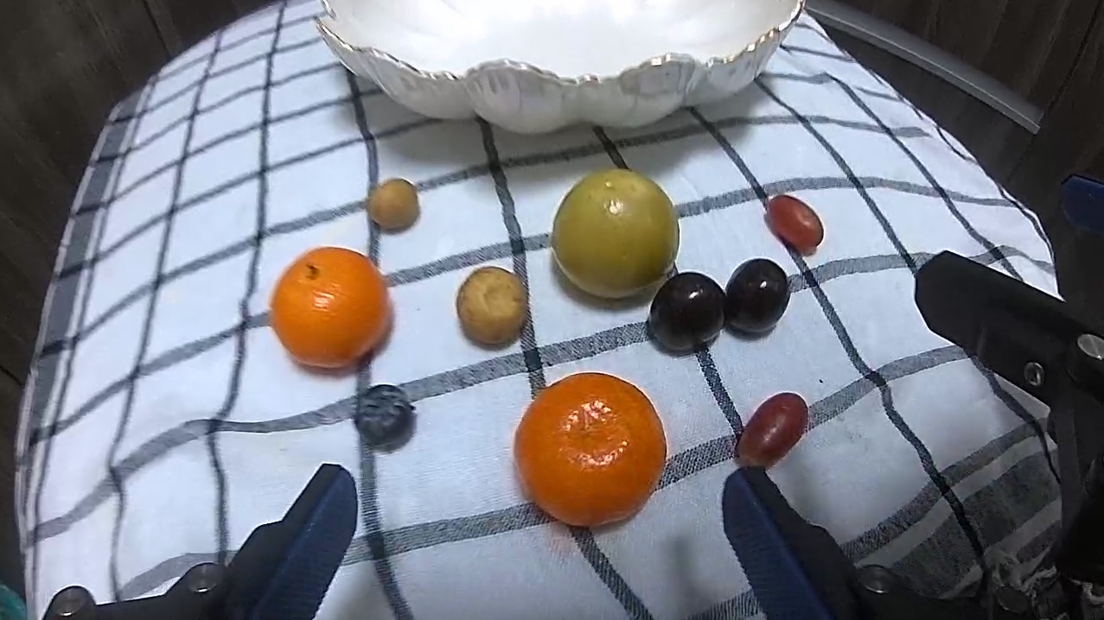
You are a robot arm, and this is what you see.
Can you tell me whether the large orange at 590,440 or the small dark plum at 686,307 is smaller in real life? small dark plum
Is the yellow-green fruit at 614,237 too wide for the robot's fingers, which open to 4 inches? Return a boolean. false
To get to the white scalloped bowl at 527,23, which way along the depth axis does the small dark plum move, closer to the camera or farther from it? farther
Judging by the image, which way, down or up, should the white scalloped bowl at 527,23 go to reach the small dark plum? down
